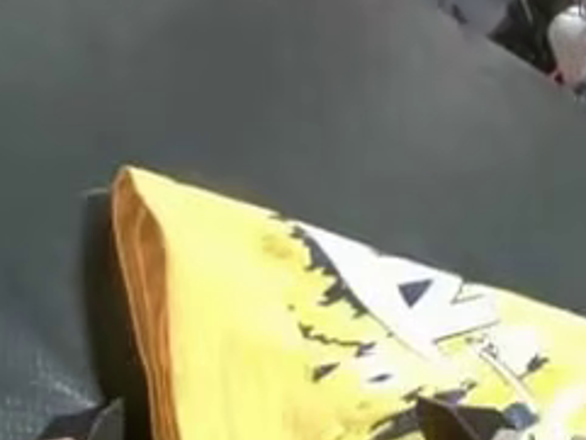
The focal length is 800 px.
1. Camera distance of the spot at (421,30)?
52.0 centimetres
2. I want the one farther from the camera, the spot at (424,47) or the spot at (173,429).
the spot at (424,47)
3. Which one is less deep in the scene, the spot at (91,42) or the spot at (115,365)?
the spot at (115,365)
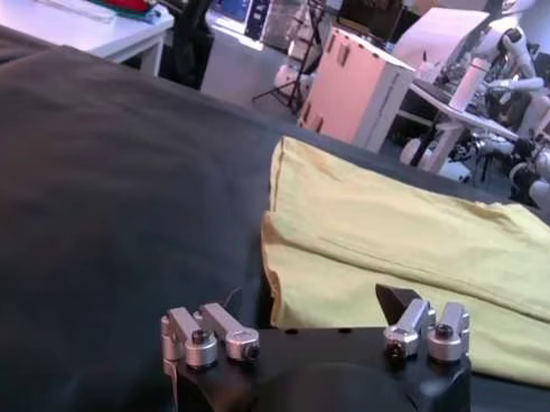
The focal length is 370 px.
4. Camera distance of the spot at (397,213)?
44.7 centimetres
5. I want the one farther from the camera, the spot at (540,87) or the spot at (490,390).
the spot at (540,87)
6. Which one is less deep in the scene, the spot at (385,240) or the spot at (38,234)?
the spot at (38,234)
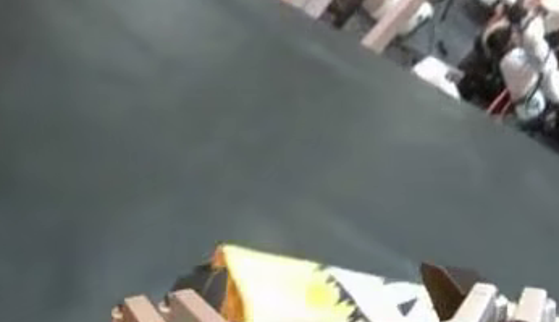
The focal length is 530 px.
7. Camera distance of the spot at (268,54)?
47.3 centimetres
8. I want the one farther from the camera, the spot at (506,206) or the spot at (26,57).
the spot at (506,206)
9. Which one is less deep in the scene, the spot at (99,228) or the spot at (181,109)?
the spot at (99,228)
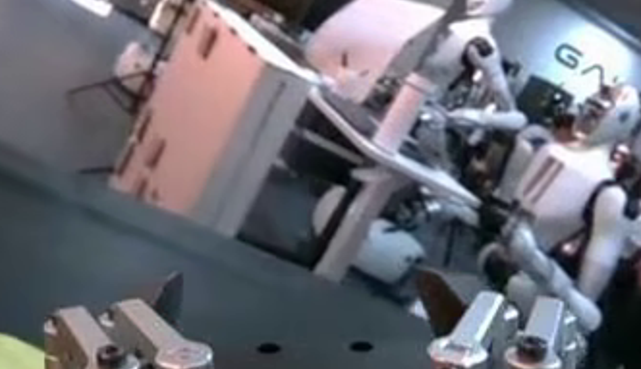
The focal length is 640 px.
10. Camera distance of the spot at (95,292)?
41.0 centimetres
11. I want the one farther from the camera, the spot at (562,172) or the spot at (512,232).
the spot at (562,172)
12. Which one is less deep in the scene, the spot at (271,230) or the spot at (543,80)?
the spot at (271,230)
